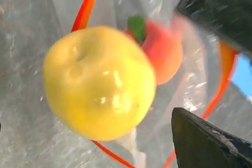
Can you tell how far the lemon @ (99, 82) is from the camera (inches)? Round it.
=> 7 inches
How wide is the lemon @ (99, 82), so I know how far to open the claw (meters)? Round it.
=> 0.07 meters
